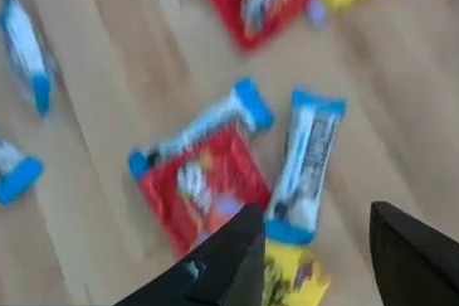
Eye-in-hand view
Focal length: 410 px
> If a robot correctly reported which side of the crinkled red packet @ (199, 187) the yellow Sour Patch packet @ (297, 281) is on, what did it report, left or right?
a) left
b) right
b
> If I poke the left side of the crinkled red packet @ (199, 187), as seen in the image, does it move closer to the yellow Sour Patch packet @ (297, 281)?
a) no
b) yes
b
